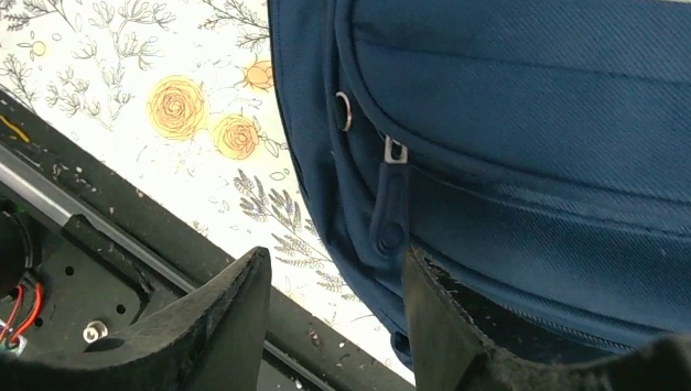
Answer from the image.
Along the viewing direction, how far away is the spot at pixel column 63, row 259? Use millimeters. 290
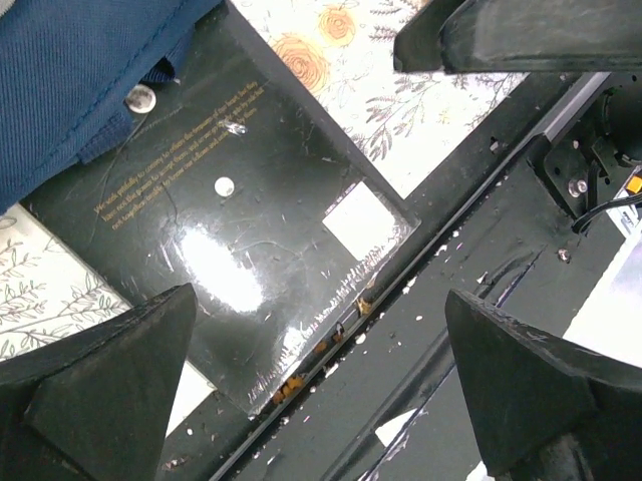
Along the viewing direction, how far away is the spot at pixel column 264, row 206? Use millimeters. 229
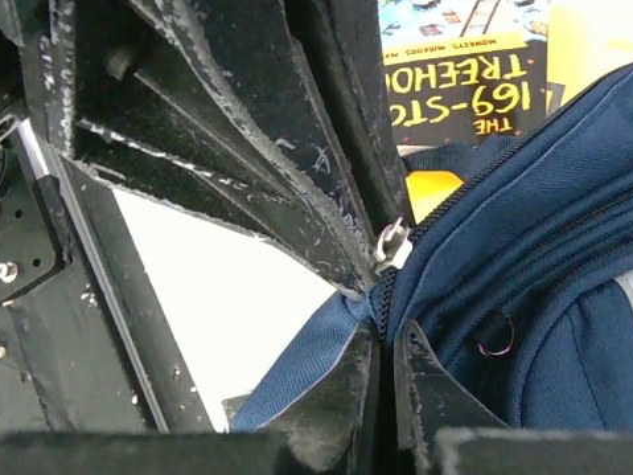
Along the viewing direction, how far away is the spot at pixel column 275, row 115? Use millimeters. 96
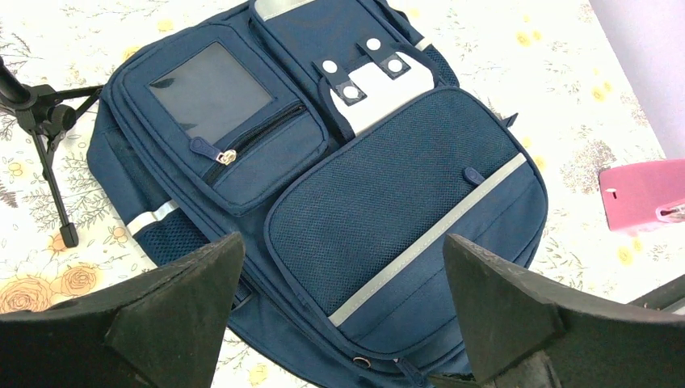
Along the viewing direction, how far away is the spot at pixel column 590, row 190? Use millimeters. 566
